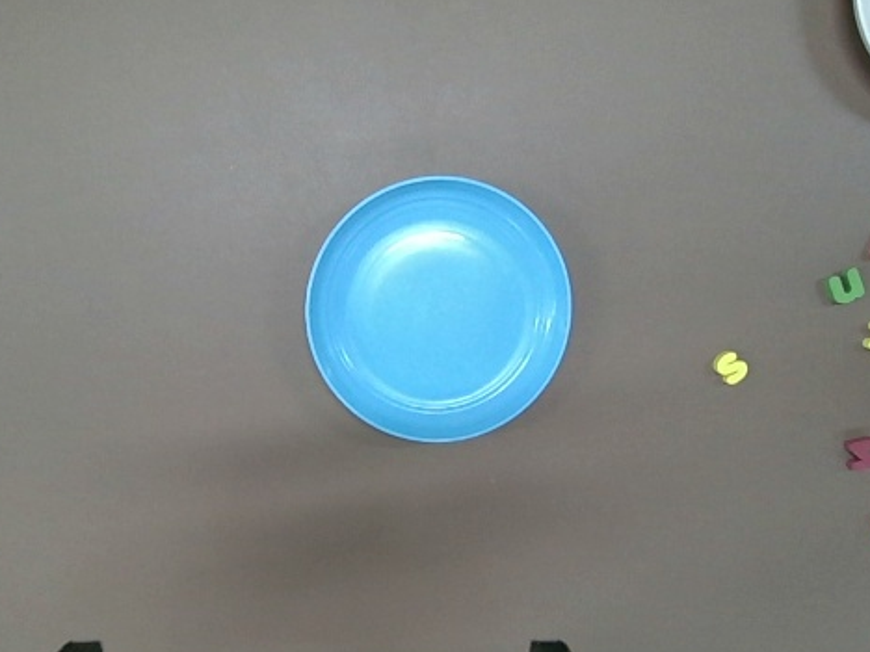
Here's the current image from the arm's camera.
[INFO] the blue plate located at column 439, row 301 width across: 19.6 centimeters.
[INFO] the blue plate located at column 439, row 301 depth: 55.3 centimeters.
